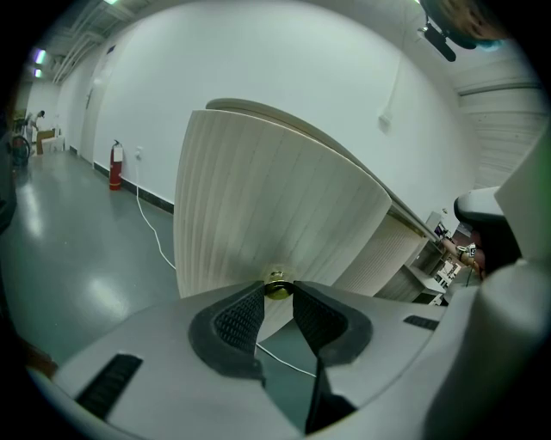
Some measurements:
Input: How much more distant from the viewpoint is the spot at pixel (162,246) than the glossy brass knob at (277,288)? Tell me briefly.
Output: Depth difference is 546 millimetres.
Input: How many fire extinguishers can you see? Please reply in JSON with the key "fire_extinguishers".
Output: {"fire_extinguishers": 1}
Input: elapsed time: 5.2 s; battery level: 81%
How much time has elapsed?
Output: 5.2 seconds
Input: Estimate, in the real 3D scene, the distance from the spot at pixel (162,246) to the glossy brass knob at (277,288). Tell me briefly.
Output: Close to 906 millimetres.
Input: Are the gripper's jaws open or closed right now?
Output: The gripper's jaws are partly open, with a gap between them.
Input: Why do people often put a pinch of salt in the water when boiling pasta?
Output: They add salt so that the pasta picks up flavour as it cooks.
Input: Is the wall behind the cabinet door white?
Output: Yes, the wall is white.
